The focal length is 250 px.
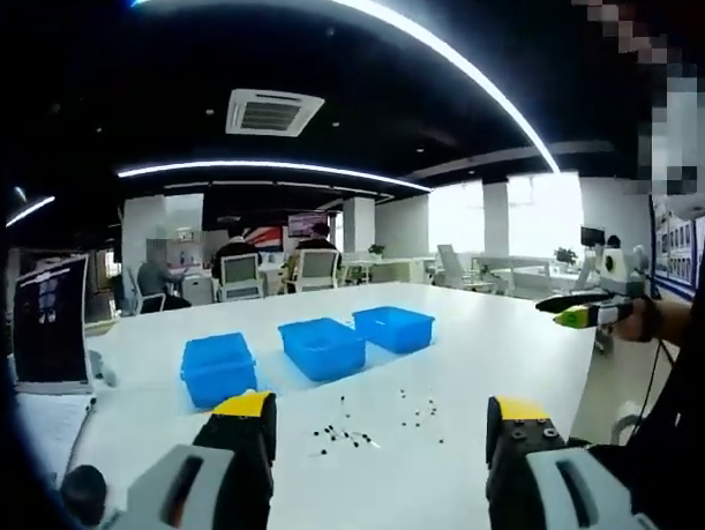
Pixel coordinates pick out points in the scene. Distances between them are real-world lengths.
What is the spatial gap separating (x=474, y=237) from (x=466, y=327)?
4.65 m

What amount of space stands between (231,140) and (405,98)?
2.22 m

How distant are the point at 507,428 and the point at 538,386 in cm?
31.5

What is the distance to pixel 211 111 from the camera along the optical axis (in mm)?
1911

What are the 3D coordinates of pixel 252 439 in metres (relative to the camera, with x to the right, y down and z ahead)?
(-0.038, 0.061, 0.066)

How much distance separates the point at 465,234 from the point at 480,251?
0.47 meters

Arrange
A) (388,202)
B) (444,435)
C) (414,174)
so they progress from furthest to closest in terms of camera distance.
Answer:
(388,202) > (414,174) > (444,435)

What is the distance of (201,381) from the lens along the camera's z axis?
264 millimetres

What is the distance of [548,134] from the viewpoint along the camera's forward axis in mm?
2289

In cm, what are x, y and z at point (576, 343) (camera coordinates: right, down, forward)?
(51.3, 16.8, 35.9)

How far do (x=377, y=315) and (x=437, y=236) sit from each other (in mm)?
4918

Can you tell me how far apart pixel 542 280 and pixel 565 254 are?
4.572 ft

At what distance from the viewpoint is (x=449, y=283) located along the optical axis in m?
2.03

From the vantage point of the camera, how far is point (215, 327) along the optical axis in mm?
640

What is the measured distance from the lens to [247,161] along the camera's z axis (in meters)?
3.33

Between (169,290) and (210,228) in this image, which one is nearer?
(169,290)

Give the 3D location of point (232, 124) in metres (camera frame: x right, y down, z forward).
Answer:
(-1.344, -1.569, 2.117)

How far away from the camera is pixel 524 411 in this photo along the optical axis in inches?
2.84

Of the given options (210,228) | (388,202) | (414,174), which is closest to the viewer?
(210,228)

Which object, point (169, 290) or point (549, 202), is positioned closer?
point (169, 290)

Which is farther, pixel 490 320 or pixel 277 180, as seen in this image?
pixel 277 180

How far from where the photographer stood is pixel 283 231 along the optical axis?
508.5cm

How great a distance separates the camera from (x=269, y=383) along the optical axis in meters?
0.34
